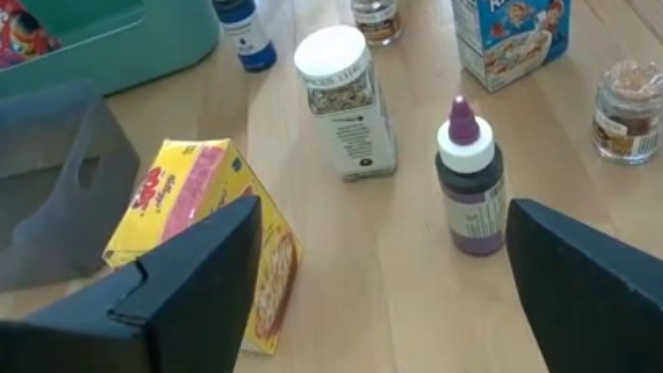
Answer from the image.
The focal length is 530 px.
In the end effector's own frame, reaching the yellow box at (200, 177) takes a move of 8 centimeters to the left, 6 centimeters down and 14 centimeters forward.
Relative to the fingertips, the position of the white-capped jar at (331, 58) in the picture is higher.
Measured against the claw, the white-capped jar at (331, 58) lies left.
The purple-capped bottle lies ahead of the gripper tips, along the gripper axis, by 15 centimeters.
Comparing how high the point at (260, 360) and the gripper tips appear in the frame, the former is lower.
